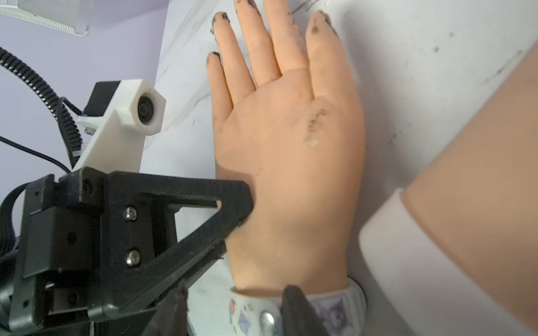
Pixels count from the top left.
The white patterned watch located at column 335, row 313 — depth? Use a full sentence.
The distance between the lens and the white patterned watch located at column 335, row 313 is 0.116 m.
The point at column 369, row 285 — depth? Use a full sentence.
The distance between the lens and the point at column 369, row 285 is 0.133 m.
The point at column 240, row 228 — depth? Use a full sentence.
The distance between the lens and the point at column 240, row 228 is 0.142 m.
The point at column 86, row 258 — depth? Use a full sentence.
The distance between the lens and the point at column 86, row 258 is 0.126 m.
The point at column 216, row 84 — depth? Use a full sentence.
The distance between the lens and the point at column 216, row 84 is 0.185 m.
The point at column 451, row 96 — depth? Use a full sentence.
The distance between the lens and the point at column 451, row 96 is 0.110 m.
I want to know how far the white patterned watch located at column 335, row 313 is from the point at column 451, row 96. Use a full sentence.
As the crow flies, the white patterned watch located at column 335, row 313 to the point at column 451, row 96 is 0.088 m.
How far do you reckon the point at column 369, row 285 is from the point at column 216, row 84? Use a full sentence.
Between the point at column 369, row 285 and the point at column 216, row 84, the distance is 0.140 m.
